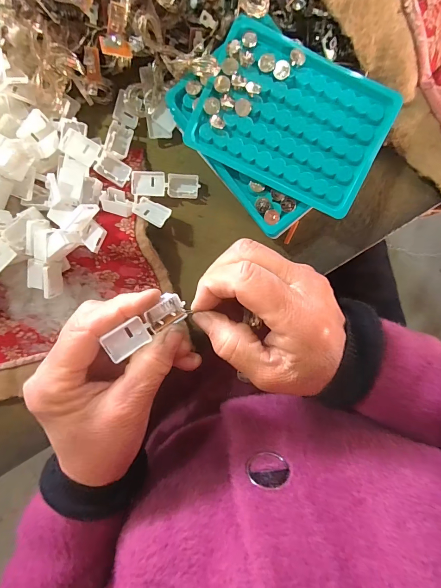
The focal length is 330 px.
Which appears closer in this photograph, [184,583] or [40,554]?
[184,583]

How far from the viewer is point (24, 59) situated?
249 mm

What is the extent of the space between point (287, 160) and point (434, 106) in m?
0.130

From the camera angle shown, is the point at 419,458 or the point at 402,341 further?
the point at 402,341

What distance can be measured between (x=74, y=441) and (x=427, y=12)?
0.373m

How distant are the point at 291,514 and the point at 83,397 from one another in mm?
142

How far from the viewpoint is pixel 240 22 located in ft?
0.741

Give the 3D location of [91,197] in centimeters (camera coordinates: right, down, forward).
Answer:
(-10.4, -7.8, 26.2)

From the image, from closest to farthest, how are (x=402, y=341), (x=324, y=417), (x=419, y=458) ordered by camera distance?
(x=419, y=458) < (x=402, y=341) < (x=324, y=417)

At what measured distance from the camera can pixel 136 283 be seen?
27.8 centimetres

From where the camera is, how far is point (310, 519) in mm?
191

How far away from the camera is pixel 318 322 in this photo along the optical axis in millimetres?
183

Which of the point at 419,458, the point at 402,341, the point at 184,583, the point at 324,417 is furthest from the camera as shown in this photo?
the point at 324,417

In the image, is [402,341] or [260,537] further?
[402,341]

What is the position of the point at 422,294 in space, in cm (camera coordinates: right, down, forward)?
(62.1, 0.2, 100.1)

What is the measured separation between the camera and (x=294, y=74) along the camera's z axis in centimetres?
23.1

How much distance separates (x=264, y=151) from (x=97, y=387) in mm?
198

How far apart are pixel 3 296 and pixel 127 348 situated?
15.8 centimetres

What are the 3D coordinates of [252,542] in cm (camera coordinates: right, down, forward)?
(1.7, 13.6, 17.7)

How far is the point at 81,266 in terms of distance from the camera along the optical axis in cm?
27.4

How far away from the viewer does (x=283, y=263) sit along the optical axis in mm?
198

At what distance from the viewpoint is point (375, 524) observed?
18.3cm

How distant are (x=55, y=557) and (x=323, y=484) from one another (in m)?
0.180
